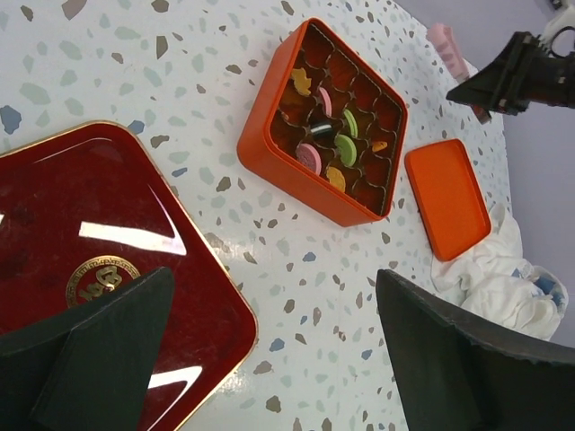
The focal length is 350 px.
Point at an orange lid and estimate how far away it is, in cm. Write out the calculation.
Pixel: (440, 171)
Edges: (431, 145), (466, 249)
Apparent span = sqrt((466 - 431)**2 + (249 - 145)**2) = 110 px
True span ~ 18.9 cm
Distance from the camera = focal length * true span / apparent span = 350 * 18.9 / 110 = 60.1 cm
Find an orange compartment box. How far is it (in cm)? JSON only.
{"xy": [282, 117], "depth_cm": 36.4}
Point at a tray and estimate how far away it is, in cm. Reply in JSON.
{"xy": [92, 217], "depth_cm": 27.9}
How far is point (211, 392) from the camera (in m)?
0.295
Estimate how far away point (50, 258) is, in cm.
25.8
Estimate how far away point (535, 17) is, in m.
0.663
